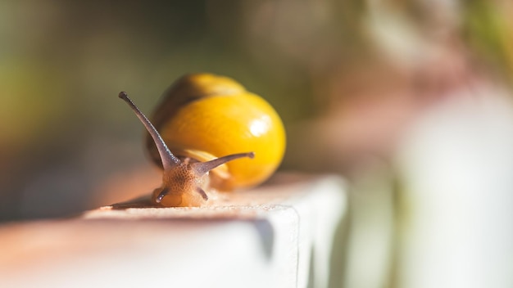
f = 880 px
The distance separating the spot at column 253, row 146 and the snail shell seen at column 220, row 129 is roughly 0.6 centimetres.
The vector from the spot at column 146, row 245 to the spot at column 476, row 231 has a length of 9.1 centimetres.
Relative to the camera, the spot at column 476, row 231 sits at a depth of 16.7 centimetres.
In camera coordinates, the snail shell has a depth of 12.3 centimetres.
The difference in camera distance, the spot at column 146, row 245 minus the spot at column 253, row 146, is -3.2 centimetres.
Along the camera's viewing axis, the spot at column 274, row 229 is 10.2 centimetres out.
